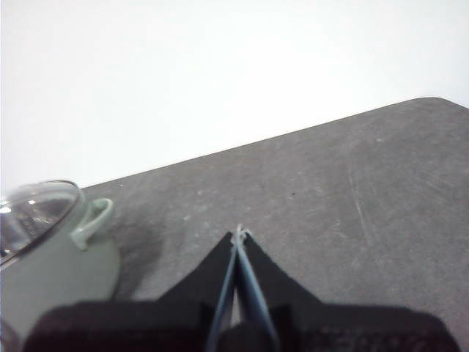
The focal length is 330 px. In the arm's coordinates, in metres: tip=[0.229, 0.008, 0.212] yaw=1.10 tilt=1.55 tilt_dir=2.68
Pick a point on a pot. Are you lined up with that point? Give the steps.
Pot: pixel (62, 257)
Spot straight below the gripper: below the picture
Gap right in the picture ~ -0.215 m
Gap up in the picture ~ 0.186 m
Picture right, in the arm's axes = (cos(yaw), sin(yaw)) = (cos(1.10), sin(1.10)) = (0.454, 0.891)
Picture up, in the arm's axes = (-sin(yaw), cos(yaw)) = (-0.891, 0.454)
Move = gap right * picture right + gap up * picture up = -0.215 * (0.454, 0.891) + 0.186 * (-0.891, 0.454) = (-0.263, -0.107) m
Target = tip + move = (0.229, 0.008) + (-0.263, -0.107) = (-0.034, -0.099) m
Length of the move = sqrt((-0.263)**2 + (-0.107)**2) = 0.284 m
Lined up (within 0.02 m)? 0.284 >= 0.02, so no
